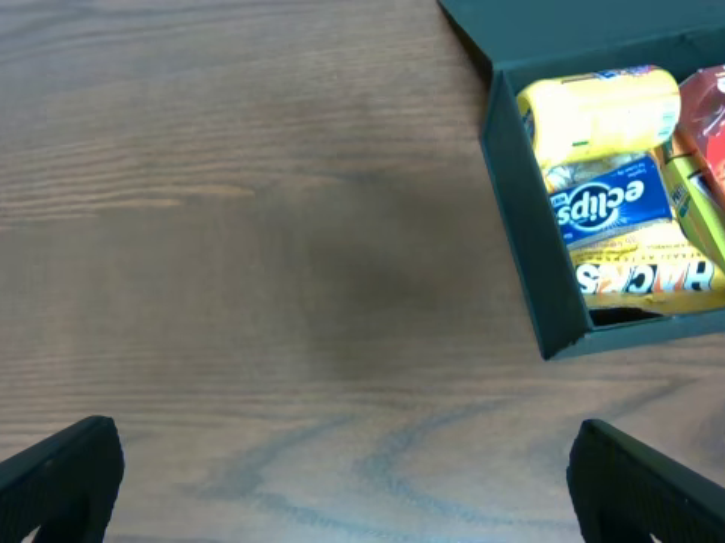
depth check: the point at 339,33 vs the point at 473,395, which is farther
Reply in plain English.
From the camera's viewpoint, the farther of the point at 339,33 and the point at 473,395 is the point at 339,33.
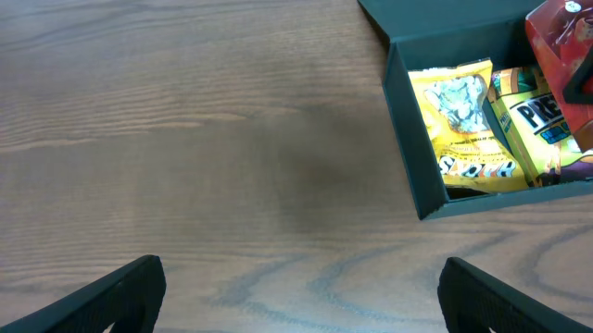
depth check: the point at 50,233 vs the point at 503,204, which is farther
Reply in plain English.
From the camera's viewpoint, the farther of the point at 50,233 and the point at 503,204 is the point at 50,233.
